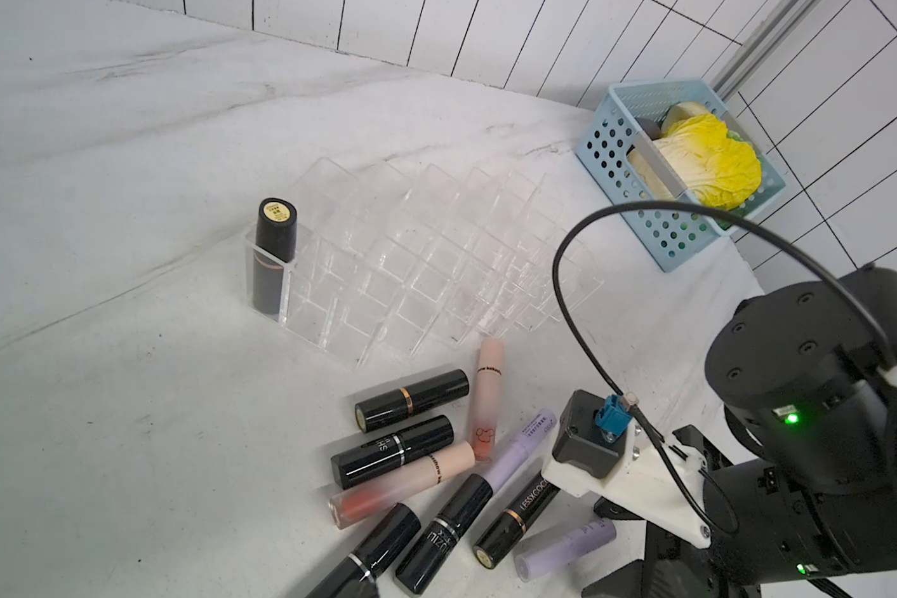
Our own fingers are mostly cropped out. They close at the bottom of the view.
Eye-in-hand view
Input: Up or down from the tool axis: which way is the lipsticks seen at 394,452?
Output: Shift down.
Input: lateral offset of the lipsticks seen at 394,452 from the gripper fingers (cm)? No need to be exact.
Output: I'd say 6 centimeters to the left.
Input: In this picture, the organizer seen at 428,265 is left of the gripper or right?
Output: Confirmed: left.
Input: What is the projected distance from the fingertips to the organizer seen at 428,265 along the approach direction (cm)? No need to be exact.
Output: 28 centimeters or so.
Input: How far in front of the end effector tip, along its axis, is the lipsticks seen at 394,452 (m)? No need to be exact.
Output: Looks like 0.15 meters.
